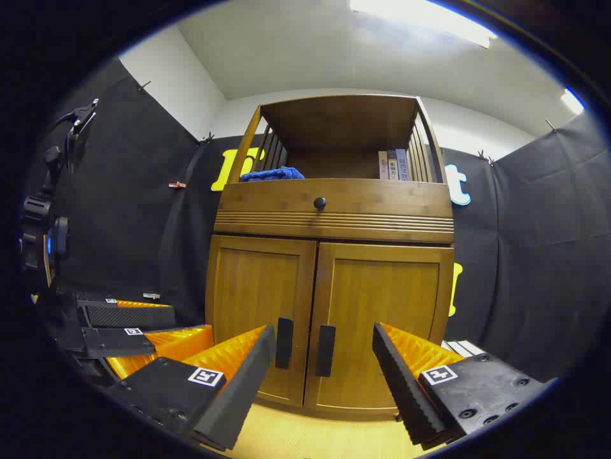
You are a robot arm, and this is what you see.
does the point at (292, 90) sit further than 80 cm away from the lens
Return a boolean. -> true
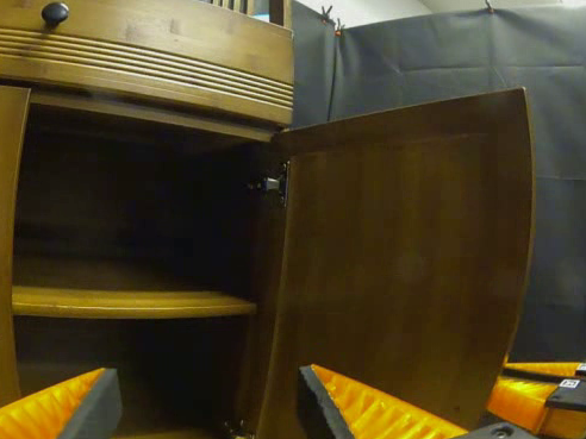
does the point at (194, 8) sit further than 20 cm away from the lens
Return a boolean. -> true
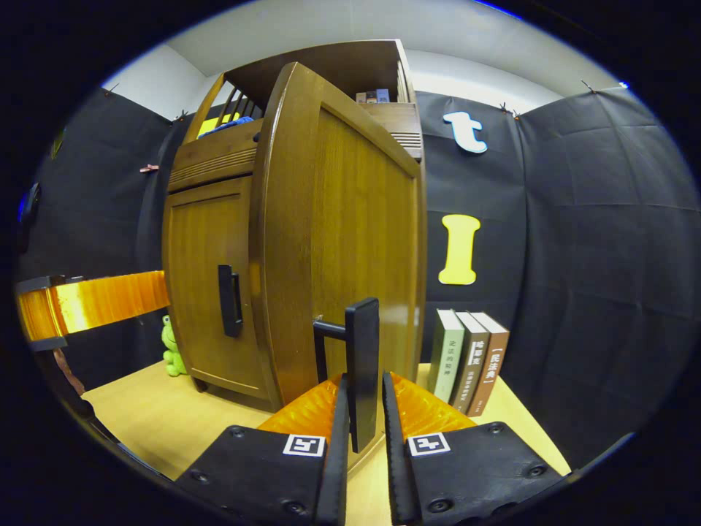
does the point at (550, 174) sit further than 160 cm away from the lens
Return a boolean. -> false
